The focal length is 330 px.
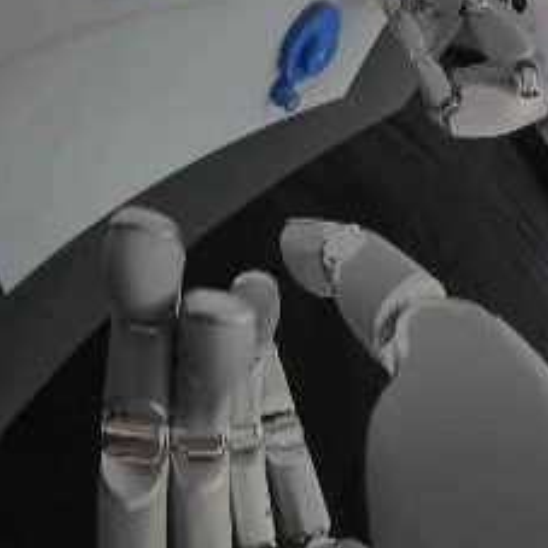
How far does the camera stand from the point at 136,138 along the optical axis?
19.2cm

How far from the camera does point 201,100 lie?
218 mm

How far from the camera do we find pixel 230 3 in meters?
0.170

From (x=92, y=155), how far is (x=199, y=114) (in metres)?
0.081

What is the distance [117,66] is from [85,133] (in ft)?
0.107

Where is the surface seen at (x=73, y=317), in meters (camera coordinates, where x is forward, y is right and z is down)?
(0.266, -0.181, 0.023)

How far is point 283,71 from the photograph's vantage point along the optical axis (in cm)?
25.4

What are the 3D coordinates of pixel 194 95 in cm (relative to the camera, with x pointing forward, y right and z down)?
(20.8, -5.4, -9.5)

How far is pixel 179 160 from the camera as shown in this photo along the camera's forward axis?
0.805 ft

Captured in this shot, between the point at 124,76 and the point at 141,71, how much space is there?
0.034ft

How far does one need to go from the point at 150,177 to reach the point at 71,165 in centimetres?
7.3

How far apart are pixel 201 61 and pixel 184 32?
0.089ft

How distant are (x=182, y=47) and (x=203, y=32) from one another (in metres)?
0.014

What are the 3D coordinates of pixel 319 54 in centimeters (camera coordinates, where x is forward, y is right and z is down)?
(24.9, 3.2, -14.6)

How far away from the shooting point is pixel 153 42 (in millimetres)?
152

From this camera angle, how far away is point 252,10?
187 mm

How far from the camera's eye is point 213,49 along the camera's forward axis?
0.623ft

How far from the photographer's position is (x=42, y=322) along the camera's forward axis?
233mm
